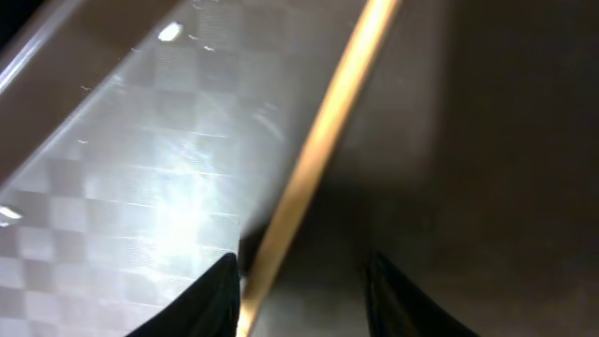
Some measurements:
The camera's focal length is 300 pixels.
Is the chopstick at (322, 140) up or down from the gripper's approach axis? up
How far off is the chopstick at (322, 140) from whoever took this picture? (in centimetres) 9.3
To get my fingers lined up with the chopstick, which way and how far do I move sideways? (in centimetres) right 0.8
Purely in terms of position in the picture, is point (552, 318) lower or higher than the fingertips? lower
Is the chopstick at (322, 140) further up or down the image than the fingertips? up
